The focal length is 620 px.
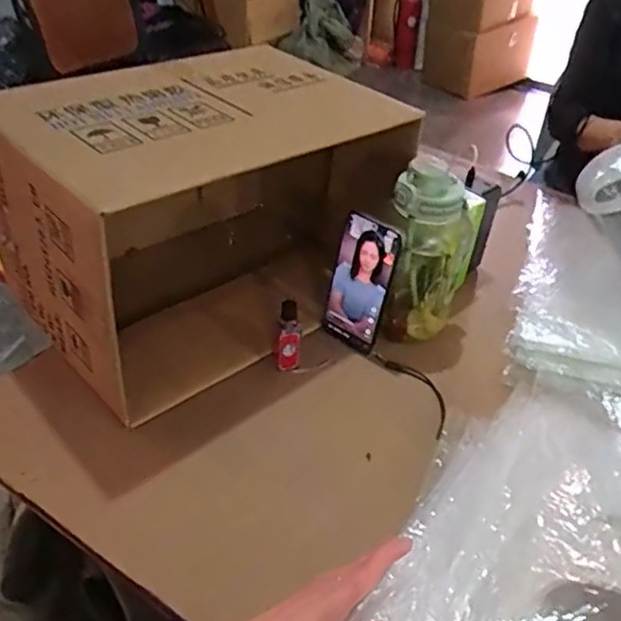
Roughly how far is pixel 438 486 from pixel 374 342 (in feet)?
0.674

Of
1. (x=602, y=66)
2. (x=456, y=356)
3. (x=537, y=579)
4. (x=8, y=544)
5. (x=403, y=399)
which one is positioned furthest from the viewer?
(x=602, y=66)

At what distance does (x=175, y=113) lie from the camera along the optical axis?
2.044 ft

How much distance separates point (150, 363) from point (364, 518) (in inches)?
10.98

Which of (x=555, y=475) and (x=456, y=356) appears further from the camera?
(x=456, y=356)

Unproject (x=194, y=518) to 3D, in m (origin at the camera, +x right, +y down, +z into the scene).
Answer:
(-0.110, 0.199, 0.582)

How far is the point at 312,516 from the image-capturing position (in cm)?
58.9

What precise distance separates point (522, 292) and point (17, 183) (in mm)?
592

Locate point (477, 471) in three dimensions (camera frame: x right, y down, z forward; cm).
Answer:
(15.8, 15.2, 56.9)

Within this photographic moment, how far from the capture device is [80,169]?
1.888 feet

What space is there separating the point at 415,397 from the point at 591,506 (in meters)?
0.212

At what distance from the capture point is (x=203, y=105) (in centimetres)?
67.7

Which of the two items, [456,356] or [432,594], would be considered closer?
[432,594]

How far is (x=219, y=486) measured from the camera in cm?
59.3

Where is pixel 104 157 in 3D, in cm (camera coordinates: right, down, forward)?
(-17.9, -13.3, 55.0)

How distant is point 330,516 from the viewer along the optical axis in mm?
589

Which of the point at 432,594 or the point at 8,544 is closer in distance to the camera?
the point at 432,594

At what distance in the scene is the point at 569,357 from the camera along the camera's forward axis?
0.718 m

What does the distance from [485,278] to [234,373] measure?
39.8cm

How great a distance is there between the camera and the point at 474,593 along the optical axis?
1.533ft

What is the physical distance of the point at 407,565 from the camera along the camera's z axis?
0.495 meters

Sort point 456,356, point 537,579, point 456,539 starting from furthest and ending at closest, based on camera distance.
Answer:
point 456,356, point 456,539, point 537,579

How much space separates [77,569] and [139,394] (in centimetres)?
42.0
